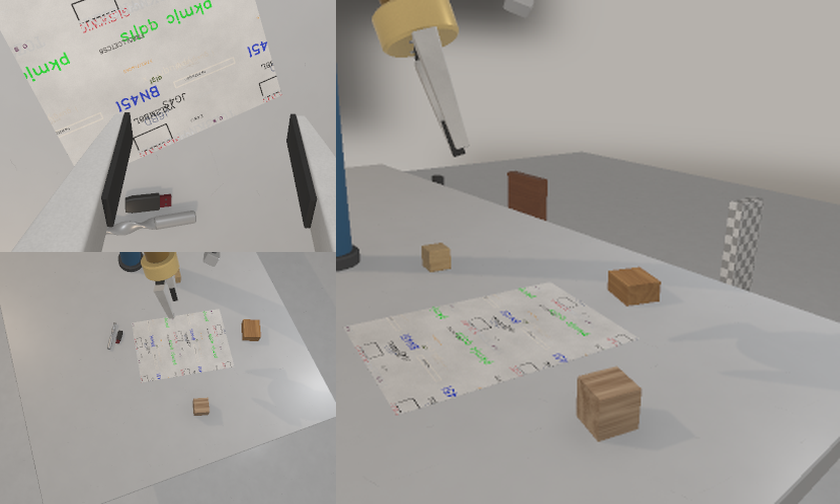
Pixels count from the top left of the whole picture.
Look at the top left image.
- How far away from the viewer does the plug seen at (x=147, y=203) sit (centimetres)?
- 42.7 cm
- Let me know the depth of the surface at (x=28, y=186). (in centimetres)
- 40.5 cm
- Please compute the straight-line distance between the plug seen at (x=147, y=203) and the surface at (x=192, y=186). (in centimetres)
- 4.9 cm
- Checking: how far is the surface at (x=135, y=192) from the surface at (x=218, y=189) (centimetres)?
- 8.6 cm
